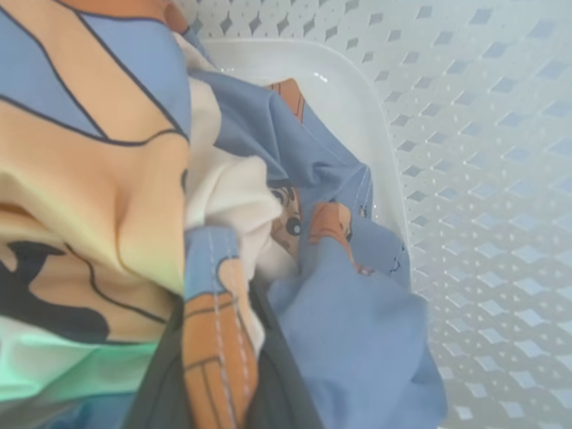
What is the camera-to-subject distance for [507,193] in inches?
5.67

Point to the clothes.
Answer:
(1, 154)

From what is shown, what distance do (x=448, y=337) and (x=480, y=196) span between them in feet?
0.21

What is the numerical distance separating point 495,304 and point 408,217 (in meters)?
0.05

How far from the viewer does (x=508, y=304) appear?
155mm

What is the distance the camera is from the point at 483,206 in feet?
0.51

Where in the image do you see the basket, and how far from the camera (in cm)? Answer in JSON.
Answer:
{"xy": [504, 170], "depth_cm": 14.2}

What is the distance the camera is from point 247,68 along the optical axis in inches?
5.71

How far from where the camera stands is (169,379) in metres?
0.06

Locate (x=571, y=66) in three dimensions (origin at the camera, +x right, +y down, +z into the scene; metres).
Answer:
(0.081, -0.042, 0.112)

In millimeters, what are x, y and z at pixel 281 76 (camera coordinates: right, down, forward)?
(-2, -58, 155)

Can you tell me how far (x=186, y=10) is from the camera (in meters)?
0.12

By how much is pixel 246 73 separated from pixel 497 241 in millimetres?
118

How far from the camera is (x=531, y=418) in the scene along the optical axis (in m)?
0.14

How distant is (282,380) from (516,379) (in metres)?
0.13

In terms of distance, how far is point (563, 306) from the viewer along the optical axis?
13.8cm
